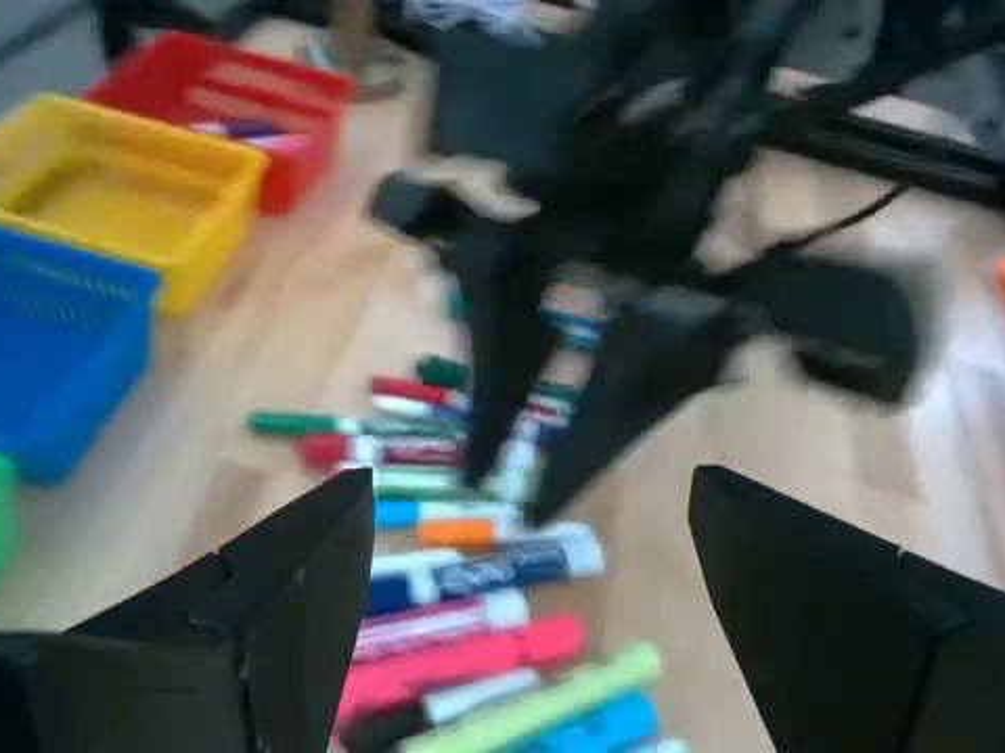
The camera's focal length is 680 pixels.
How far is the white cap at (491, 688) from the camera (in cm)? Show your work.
True span ≈ 5.1 cm
Edges: (425, 713), (537, 671)
Apparent span = sqrt((537 - 425)^2 + (713 - 671)^2) = 120 px
Distance from the camera = focal length * true span / apparent span = 680 * 5.1 / 120 = 28.9 cm
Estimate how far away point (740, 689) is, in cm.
31.2
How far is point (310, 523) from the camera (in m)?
0.08
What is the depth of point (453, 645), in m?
0.29
